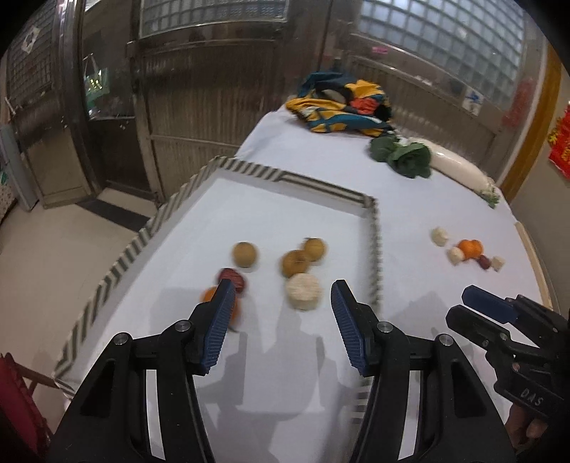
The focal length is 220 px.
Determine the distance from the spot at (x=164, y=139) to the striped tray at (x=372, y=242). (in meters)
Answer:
1.021 m.
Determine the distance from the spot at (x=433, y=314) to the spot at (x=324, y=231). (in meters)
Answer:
0.166 m.
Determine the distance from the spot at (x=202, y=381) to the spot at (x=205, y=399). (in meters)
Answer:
0.015 m.
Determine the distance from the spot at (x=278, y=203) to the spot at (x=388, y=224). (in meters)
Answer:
0.158 m.
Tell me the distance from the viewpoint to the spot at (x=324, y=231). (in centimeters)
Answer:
25.7 cm.
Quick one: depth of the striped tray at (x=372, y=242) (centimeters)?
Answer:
22.7 cm.
